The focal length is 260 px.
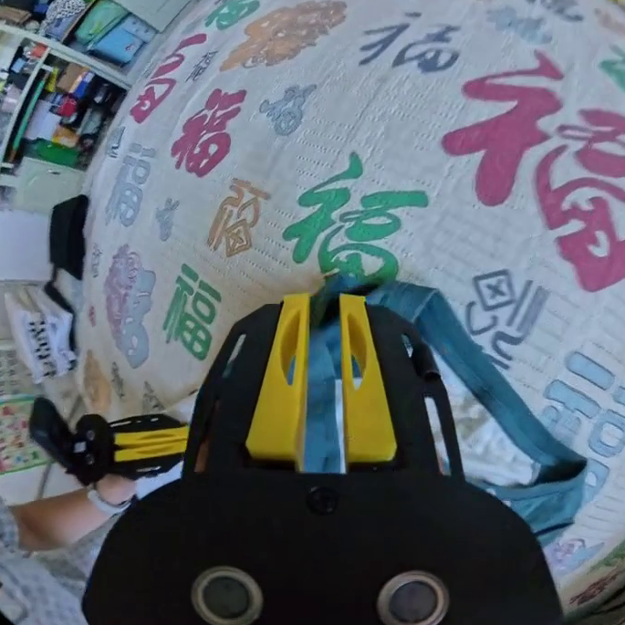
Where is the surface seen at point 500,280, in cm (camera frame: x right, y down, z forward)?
(12.9, -2.1, 14.6)

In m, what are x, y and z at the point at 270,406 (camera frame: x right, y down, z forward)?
(-0.012, 0.027, 0.071)

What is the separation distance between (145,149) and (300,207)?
0.35 meters

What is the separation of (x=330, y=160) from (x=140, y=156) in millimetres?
365

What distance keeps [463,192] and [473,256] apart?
48 millimetres

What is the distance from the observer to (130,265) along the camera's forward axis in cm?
33.9

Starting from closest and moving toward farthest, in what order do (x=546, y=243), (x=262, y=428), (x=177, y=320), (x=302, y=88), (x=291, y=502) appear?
(x=291, y=502) → (x=262, y=428) → (x=546, y=243) → (x=302, y=88) → (x=177, y=320)

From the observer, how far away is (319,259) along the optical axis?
0.20 m

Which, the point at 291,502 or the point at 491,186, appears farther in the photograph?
the point at 491,186

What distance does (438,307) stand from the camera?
0.15 metres

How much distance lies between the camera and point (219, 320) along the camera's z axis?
10.04 inches

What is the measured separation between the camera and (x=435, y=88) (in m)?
0.15

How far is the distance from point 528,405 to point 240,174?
0.33 m

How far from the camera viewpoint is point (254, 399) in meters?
0.07

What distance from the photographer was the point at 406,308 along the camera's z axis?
0.15 metres

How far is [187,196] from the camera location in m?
0.28

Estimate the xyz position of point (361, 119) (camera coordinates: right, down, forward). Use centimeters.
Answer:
(4.0, -16.5, 18.0)

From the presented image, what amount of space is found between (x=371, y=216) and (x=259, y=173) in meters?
0.12

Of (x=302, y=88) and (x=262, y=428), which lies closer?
(x=262, y=428)

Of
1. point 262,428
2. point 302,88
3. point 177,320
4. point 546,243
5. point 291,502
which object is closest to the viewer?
point 291,502

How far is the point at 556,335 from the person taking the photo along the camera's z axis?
129 mm

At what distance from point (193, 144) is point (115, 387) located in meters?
0.44

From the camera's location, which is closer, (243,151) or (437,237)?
(437,237)
